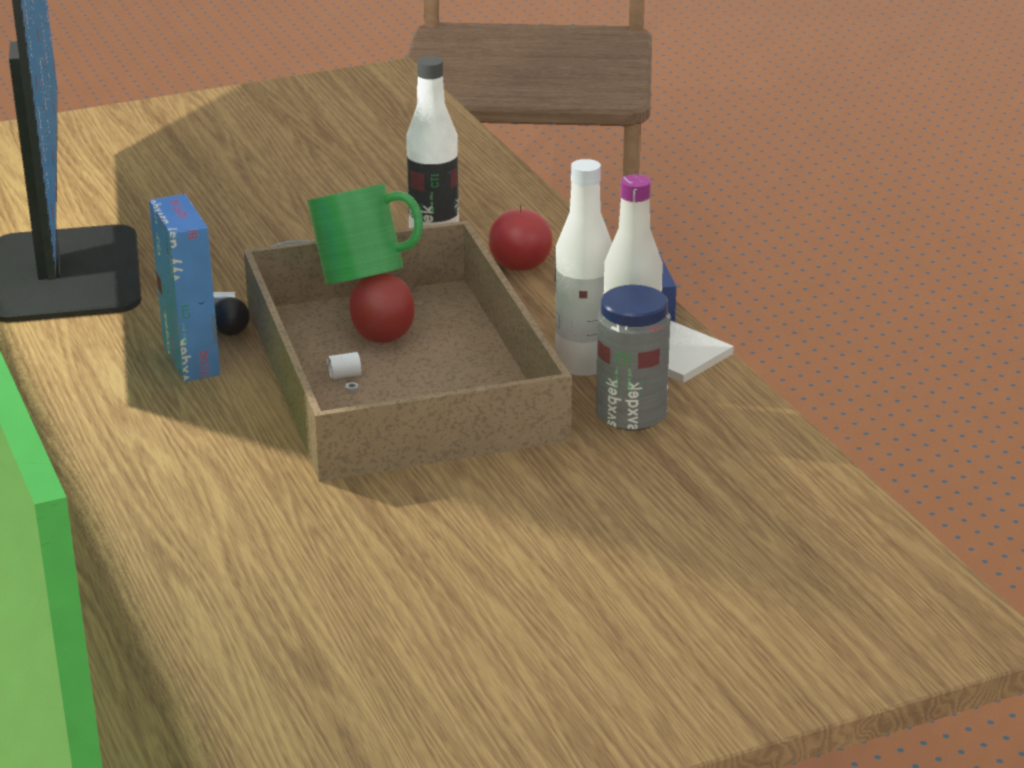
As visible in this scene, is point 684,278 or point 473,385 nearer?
point 473,385

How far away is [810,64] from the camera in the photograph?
4908 millimetres

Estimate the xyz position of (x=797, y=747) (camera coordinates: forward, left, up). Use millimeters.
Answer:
(1681, -234, -298)

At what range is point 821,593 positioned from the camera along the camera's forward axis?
1.846 meters

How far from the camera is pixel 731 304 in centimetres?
383.5

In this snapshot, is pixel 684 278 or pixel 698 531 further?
pixel 684 278

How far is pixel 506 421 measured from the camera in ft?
6.700

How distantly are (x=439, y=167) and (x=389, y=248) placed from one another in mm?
208

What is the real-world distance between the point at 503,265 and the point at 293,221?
29.9 cm

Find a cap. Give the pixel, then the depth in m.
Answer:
(344, 365), 2.169 m

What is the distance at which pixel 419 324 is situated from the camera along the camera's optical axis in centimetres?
228.8

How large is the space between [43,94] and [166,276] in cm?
24.8

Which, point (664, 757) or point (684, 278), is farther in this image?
point (684, 278)

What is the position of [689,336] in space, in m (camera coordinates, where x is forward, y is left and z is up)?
(2.248, -0.194, 0.052)

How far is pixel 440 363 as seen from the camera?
7.253ft

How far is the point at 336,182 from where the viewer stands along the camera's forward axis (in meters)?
2.631

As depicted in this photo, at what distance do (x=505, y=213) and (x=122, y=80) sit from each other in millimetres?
2659

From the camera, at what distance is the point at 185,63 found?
4.931m
